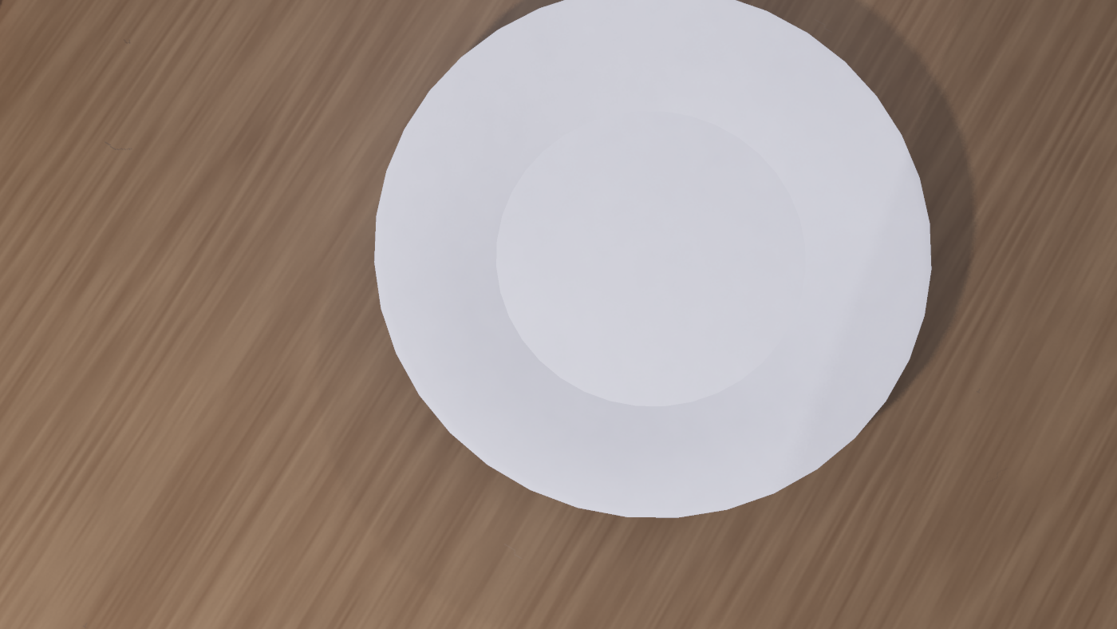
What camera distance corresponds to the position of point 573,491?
0.652 meters

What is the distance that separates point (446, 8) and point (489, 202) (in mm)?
77

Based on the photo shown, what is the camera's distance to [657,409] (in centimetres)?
67.3

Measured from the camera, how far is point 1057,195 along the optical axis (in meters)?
0.698

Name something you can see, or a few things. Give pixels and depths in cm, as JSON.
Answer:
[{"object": "plate", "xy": [653, 254], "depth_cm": 68.8}]

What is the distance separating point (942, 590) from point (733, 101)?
18.0 centimetres

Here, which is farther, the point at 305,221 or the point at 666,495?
the point at 305,221

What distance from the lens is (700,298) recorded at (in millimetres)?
684

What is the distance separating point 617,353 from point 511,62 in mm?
107

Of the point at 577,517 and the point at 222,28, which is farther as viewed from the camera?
the point at 222,28

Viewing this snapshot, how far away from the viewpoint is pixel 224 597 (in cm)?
66.1

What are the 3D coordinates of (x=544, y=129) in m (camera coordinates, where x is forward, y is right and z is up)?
(0.698, -0.005, 0.064)

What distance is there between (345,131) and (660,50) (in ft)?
0.369

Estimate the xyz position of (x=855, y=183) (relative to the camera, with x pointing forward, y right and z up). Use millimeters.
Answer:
(686, 100, 44)

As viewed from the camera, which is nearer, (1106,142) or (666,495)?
(666,495)

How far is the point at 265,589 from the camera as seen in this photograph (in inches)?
26.05

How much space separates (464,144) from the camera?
0.690 m

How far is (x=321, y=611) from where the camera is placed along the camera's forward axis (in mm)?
660
